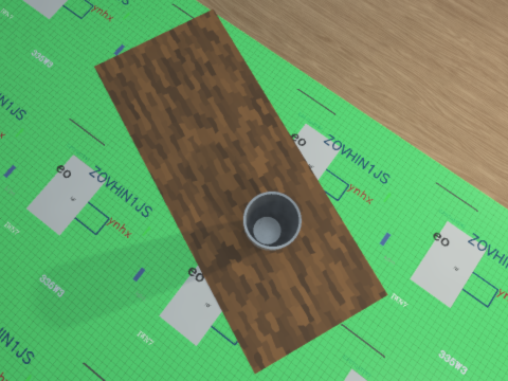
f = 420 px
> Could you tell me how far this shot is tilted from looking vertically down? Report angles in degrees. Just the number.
13
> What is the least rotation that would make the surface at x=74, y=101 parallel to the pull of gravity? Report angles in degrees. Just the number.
90
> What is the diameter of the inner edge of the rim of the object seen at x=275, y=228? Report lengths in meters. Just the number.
0.082
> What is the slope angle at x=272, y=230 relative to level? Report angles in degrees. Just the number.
0
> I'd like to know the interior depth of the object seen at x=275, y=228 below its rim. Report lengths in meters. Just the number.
0.128
